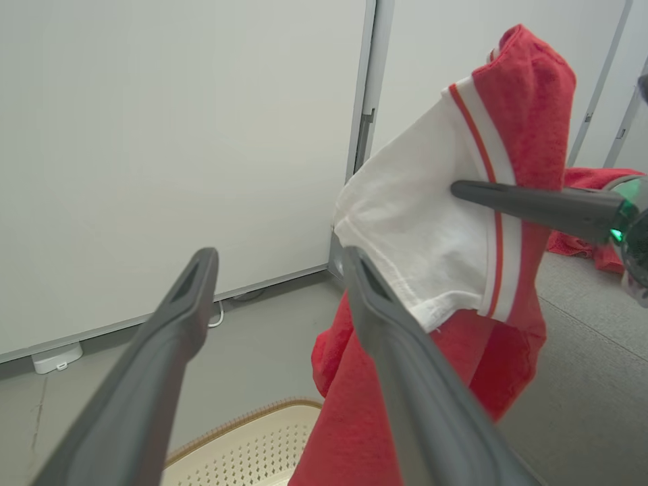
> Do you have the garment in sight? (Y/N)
Y
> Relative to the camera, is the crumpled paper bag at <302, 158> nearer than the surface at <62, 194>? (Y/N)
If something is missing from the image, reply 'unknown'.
unknown
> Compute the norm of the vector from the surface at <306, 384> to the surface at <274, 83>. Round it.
roughly 24 inches
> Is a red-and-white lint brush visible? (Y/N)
N
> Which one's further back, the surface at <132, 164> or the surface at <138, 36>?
the surface at <132, 164>
